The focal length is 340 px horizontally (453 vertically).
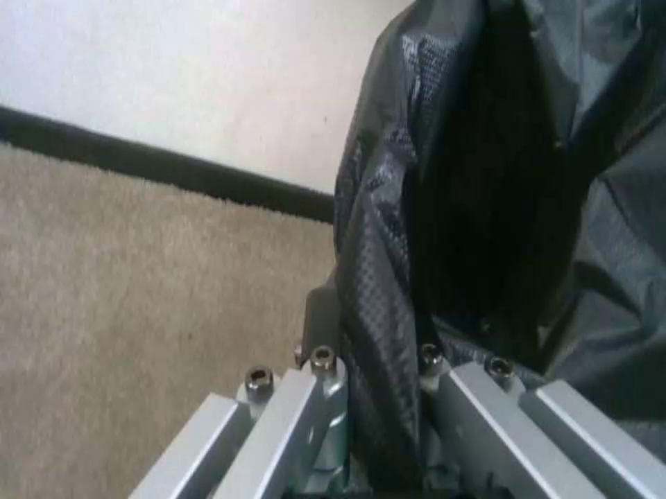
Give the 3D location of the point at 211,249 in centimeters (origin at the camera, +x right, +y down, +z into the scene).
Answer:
(-19.5, -0.4, 54.4)

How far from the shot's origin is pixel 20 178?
482 millimetres

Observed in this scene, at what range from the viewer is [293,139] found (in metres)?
0.538

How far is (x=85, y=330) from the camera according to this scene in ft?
1.421

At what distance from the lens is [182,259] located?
520mm

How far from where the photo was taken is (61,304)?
1.428ft

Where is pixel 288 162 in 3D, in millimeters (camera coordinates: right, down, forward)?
(-72, -114, 566)

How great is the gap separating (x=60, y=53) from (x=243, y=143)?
0.241m

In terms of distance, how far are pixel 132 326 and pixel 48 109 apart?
262 millimetres

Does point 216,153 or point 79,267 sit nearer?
point 79,267

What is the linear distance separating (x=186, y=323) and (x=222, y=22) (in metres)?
0.306

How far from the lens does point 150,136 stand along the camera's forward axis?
1.677ft

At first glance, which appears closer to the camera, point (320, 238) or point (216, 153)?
point (216, 153)

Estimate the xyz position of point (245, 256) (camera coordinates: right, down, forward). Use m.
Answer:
(-0.144, 0.003, 0.561)

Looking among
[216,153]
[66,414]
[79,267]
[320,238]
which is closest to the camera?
[66,414]

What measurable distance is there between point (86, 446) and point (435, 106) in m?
0.461

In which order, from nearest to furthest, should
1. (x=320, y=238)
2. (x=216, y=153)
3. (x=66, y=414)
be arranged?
(x=66, y=414) → (x=216, y=153) → (x=320, y=238)

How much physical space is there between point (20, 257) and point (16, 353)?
10.2 centimetres

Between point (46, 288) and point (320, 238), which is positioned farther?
point (320, 238)

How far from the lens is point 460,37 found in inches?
5.20

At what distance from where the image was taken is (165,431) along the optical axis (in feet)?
1.372

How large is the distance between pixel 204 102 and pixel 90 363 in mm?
299

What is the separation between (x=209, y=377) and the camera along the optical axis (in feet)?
1.519
